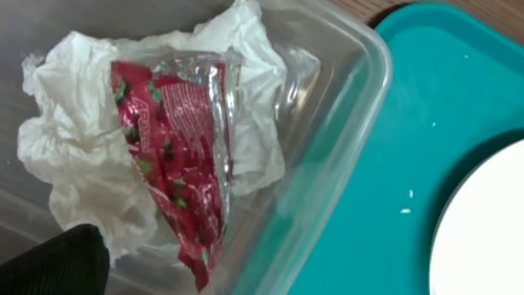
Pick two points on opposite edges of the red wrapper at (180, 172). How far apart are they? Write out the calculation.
Real size ≈ 12.1 cm
Opposite edges: (169, 60), (191, 270)
Apparent size = sqrt((191 - 169)^2 + (270 - 60)^2) = 211 px
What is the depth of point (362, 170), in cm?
31.5
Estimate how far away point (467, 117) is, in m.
0.328
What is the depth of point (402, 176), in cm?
32.1
